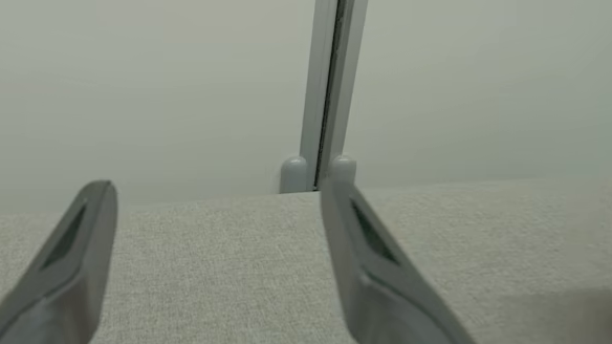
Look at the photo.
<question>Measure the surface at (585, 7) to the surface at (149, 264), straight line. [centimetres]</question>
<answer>Just about 72.8 centimetres.</answer>
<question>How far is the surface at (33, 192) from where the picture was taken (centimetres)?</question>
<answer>66.3 centimetres from the camera.</answer>
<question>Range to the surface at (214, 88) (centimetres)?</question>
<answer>About 67.1 centimetres.</answer>
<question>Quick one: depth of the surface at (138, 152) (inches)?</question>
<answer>Somewhere near 26.8 inches.</answer>
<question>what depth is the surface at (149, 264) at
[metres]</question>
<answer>Roughly 0.317 metres.</answer>
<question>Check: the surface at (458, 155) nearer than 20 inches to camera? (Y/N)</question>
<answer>N</answer>
